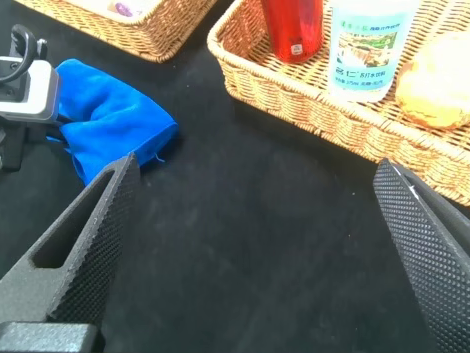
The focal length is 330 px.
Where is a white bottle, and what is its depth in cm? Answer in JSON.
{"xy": [371, 21], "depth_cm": 22.7}
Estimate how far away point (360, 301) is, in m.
0.259
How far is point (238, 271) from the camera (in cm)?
29.2
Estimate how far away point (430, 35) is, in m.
0.331
